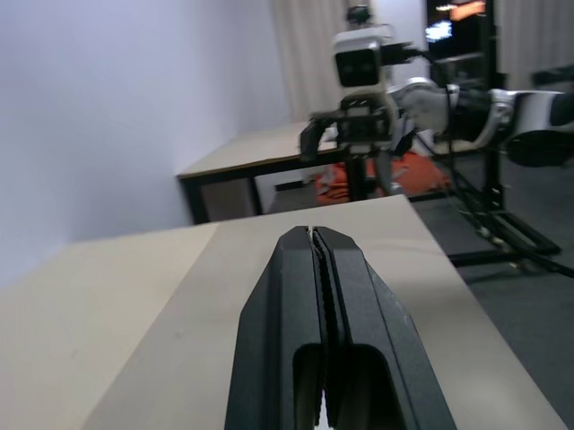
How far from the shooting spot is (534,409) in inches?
9.77

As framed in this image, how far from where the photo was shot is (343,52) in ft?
1.101

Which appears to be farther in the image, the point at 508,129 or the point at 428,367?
the point at 508,129

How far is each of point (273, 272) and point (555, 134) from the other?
428 millimetres

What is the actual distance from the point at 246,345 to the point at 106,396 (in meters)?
0.356

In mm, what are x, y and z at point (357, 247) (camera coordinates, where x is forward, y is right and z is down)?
(79, 16, 7)

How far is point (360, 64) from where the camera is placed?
33.9 centimetres

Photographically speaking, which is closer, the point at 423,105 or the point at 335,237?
the point at 335,237

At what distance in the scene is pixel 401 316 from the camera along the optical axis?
66 millimetres

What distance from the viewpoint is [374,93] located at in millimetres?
353

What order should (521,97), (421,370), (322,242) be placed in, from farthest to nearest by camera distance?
(521,97), (322,242), (421,370)

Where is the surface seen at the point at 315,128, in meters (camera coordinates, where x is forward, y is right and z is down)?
(0.387, 0.031, -0.096)

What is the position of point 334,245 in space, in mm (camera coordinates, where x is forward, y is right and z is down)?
(80, 11, 7)

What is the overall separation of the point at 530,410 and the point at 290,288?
0.279 metres

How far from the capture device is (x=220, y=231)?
0.748m

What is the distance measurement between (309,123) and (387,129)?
8.4 centimetres

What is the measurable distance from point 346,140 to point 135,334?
0.342 meters

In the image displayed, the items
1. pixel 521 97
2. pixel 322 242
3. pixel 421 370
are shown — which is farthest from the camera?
pixel 521 97

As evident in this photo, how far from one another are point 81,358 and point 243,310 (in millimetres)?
432

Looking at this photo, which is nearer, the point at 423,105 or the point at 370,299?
the point at 370,299

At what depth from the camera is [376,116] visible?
1.190ft

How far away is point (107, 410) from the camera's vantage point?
0.320 meters

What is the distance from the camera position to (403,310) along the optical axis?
6.7 cm
